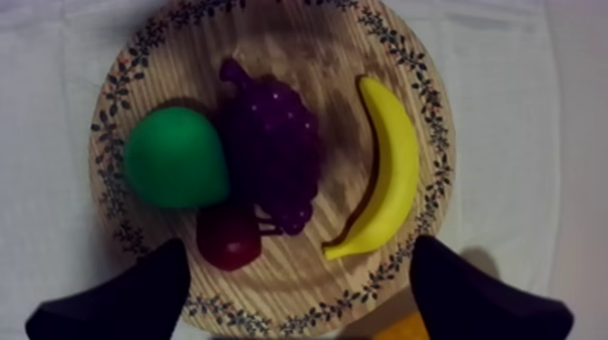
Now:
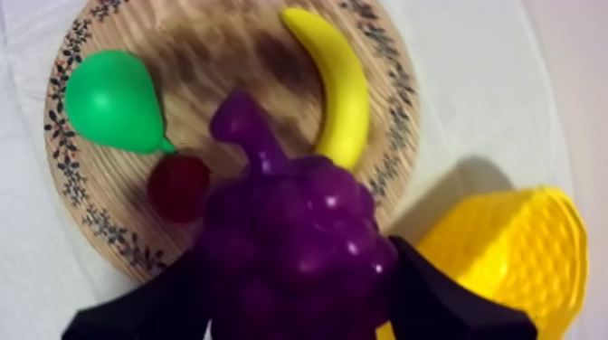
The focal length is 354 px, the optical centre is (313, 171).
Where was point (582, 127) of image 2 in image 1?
[574, 237]
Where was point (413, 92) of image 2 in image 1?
[448, 184]
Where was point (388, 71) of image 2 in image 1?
[434, 160]
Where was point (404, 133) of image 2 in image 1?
[430, 219]
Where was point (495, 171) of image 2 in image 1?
[491, 263]
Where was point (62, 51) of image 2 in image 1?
[128, 46]
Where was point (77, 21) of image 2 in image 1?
[152, 19]
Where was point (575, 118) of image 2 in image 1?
[571, 228]
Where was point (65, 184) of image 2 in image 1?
[100, 189]
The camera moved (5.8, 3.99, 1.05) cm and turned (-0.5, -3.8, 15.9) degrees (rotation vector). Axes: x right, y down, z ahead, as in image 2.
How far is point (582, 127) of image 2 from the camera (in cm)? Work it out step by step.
Same point in image 1: (574, 237)
Lens distortion: too large to triangulate
Depth by eye ≈ 35.7 cm
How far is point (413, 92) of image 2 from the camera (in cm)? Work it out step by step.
Same point in image 1: (448, 184)
Lens distortion: too large to triangulate
Depth by eye ≈ 29.1 cm
